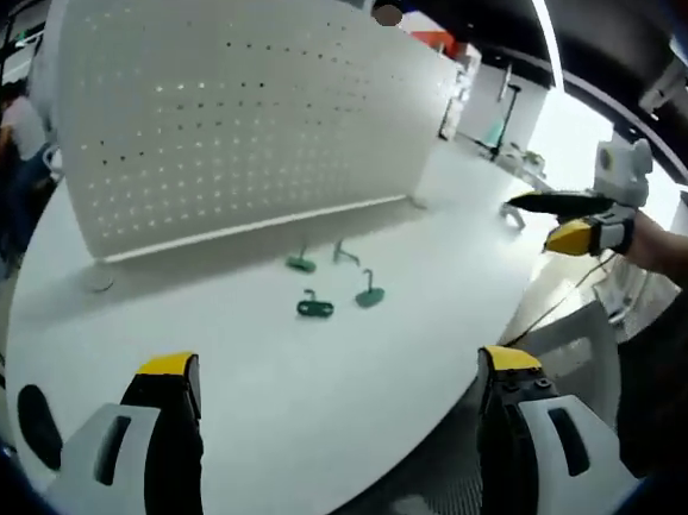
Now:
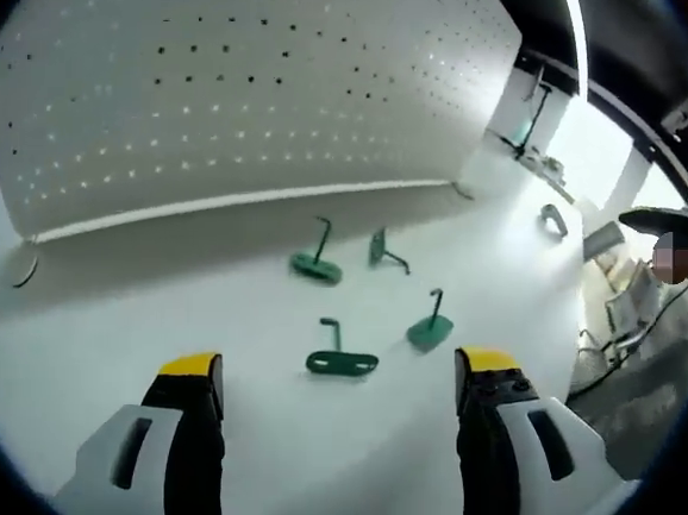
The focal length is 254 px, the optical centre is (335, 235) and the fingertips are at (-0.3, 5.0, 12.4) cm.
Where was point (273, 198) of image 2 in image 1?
[270, 224]
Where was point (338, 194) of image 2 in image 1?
[317, 217]
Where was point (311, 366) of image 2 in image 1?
[298, 311]
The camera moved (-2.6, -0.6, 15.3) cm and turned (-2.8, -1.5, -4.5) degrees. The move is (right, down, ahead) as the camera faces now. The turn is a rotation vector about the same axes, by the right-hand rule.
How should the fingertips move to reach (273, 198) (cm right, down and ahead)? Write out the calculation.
In image 1: (270, 224)
Lens distortion: small
Without the rotation = (270, 224) rotated by (2.8, 1.5, 4.5) degrees = (278, 207)
Shift in y = 207 − 198 = 9 px, too small to triangulate
Depth by eye ≈ 26.7 cm
Right of the camera ≈ -6.8 cm
Down from the camera ≈ -4.1 cm
From the fingertips = (right, down, depth) − fingertips = (-6.8, -4.1, 26.7) − (-0.3, 5.0, 12.4) = (-6.5, -9.1, 14.3) cm
Between the fingers? no
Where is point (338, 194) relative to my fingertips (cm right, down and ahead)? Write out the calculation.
In image 1: (317, 217)
Lens distortion: too large to triangulate
Depth by eye ≈ 31.2 cm
Right of the camera = (x − centre x) × depth ÷ focal length = (338 − 335) × 31.2 ÷ 254 = 0.4 cm
Down from the camera = (y − centre y) × depth ÷ focal length = (194 − 235) × 31.2 ÷ 254 = -5.0 cm
From the fingertips = (right, down, depth) − fingertips = (0.4, -5.0, 31.2) − (-0.3, 5.0, 12.4) = (0.7, -10.0, 18.8) cm
Between the fingers? no
